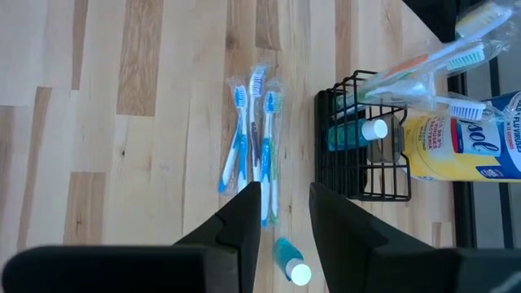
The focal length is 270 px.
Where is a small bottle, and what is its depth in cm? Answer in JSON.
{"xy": [288, 256], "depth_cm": 30.7}
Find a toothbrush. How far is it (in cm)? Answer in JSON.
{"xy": [239, 93], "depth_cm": 34.8}
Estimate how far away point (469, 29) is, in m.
0.194
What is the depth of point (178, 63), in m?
0.356
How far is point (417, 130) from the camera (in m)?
0.389
